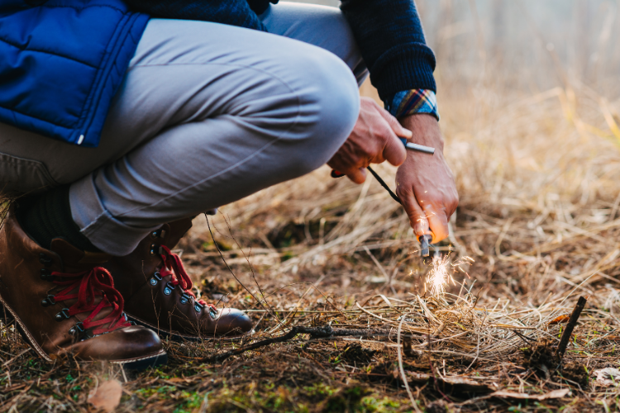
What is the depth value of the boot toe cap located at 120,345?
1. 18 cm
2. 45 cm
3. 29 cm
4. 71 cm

4.

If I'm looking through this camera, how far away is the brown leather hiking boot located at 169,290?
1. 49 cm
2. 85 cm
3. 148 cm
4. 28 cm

2.

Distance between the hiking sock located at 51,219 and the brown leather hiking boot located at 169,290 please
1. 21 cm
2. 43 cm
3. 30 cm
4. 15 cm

1.

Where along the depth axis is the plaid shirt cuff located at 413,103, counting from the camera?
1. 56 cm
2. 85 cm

2.

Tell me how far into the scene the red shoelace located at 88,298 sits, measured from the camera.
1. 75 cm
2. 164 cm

1.

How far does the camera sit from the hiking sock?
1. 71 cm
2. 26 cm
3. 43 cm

1.

